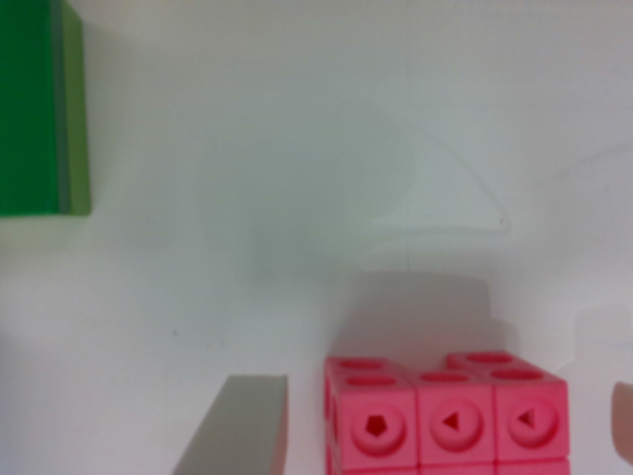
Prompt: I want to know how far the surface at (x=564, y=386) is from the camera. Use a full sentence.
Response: Relative to the camera, the surface at (x=564, y=386) sits at a depth of 6.2 inches.

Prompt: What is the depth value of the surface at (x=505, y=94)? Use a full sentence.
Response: The distance between the lens and the surface at (x=505, y=94) is 7.6 inches.

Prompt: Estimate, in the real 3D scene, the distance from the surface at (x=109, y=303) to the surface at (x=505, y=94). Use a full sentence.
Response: Measured in 3D, the distance from the surface at (x=109, y=303) to the surface at (x=505, y=94) is 5.5 inches.

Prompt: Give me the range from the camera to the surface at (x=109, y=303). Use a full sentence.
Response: The z-distance from the camera to the surface at (x=109, y=303) is 7.2 inches.

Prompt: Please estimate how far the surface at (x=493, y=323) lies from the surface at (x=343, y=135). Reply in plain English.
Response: Straight-line distance, the surface at (x=493, y=323) to the surface at (x=343, y=135): 3.0 inches.

